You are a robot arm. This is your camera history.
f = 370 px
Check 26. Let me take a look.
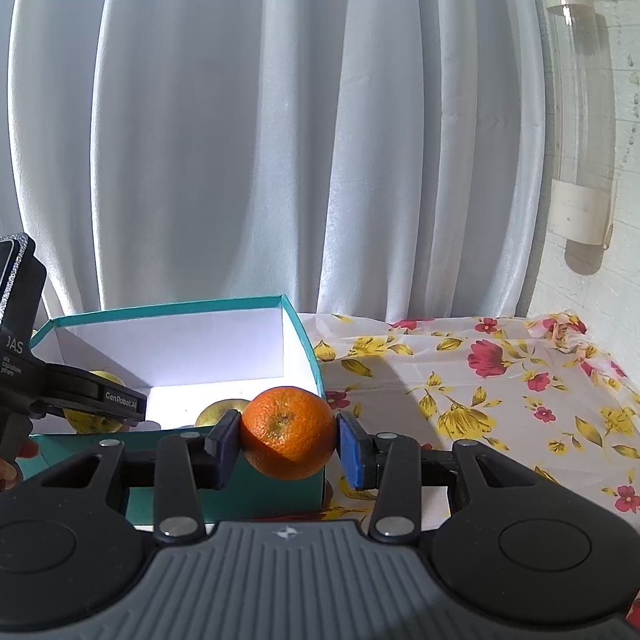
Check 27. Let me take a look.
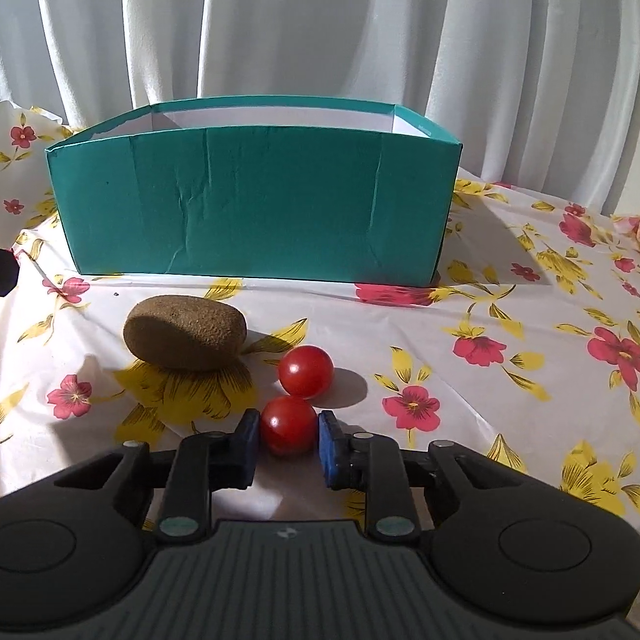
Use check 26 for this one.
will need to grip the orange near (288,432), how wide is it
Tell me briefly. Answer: The real width of the orange near (288,432) is roughly 1.2in.
